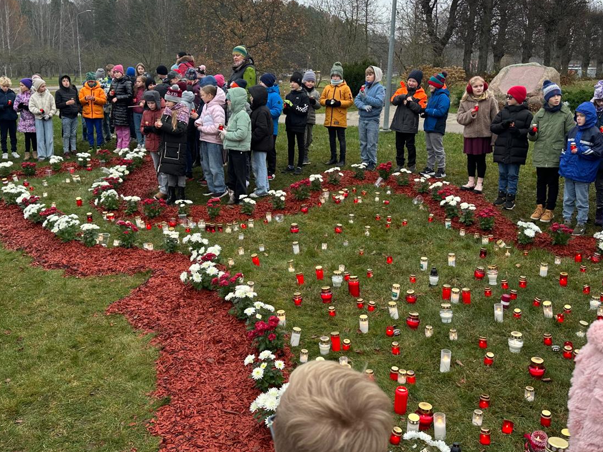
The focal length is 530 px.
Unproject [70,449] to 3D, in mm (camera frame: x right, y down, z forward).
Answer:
(-1799, 1737, 4208)

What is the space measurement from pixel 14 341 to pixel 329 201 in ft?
18.4

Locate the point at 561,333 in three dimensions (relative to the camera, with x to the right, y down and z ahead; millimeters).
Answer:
(2728, 1118, 5674)

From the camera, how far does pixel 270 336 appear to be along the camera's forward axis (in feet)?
16.9

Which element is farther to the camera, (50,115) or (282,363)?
(50,115)

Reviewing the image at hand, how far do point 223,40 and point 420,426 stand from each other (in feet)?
76.2

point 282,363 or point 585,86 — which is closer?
point 282,363

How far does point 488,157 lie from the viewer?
1261 centimetres

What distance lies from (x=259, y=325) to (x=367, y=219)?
4.19 meters

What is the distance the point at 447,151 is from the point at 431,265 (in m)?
6.73

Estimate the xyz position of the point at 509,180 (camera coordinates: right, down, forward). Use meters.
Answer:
(3.63, -0.79, 9.26)

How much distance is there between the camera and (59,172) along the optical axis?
12.4 m

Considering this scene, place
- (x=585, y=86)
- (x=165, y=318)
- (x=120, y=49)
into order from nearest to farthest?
(x=165, y=318) → (x=585, y=86) → (x=120, y=49)

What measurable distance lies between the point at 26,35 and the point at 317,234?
58.9 meters

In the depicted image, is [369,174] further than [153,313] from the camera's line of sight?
Yes

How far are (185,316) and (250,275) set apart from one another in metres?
1.17

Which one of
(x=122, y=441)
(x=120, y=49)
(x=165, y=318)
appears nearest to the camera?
(x=122, y=441)

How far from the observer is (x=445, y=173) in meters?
11.3

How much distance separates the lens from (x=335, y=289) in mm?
6643

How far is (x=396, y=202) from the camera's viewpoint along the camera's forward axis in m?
9.55

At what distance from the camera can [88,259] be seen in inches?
310

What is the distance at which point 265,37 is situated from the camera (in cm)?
2385

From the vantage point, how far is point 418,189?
9.69m
